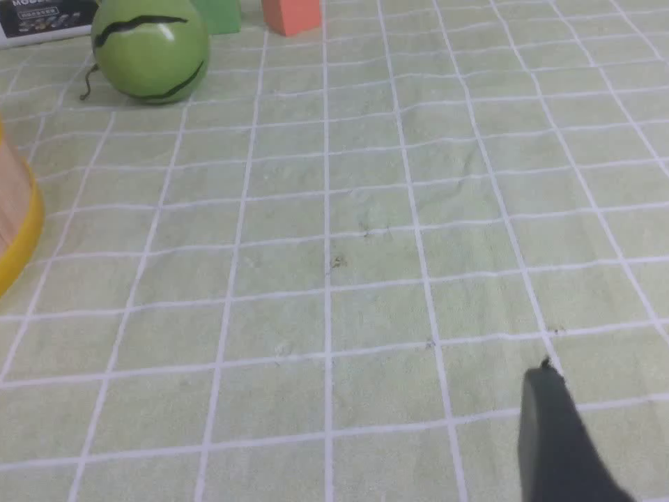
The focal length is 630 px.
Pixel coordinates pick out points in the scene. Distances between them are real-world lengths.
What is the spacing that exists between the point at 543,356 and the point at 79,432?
20.0 cm

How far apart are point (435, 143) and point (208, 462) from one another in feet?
0.79

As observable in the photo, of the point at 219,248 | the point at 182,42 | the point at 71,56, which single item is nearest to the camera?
the point at 219,248

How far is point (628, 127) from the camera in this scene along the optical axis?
1.286ft

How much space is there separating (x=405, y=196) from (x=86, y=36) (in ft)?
1.17

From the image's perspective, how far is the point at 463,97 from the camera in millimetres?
439

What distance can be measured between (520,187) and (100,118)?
296mm

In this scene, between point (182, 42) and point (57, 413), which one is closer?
point (57, 413)

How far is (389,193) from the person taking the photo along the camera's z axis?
36.9 cm

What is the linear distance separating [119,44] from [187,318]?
21.1cm

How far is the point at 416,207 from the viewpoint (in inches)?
14.03

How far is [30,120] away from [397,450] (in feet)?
1.20

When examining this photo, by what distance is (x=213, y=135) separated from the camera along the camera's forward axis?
1.417 ft

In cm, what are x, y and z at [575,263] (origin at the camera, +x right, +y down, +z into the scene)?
(12.1, 0.6, 31.1)

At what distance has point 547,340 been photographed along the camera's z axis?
0.914ft

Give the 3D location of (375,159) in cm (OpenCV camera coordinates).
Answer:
(2.6, -5.7, 39.4)

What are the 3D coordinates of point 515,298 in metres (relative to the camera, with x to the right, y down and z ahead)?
(0.086, 0.023, 0.298)

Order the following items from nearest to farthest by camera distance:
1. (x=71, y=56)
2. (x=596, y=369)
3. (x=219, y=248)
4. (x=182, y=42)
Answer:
(x=596, y=369), (x=219, y=248), (x=182, y=42), (x=71, y=56)

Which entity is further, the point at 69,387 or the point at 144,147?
the point at 144,147

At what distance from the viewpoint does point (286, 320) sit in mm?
304

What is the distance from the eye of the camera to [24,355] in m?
0.30

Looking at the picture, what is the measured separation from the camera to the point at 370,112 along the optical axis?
0.44 metres

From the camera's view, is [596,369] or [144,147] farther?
[144,147]
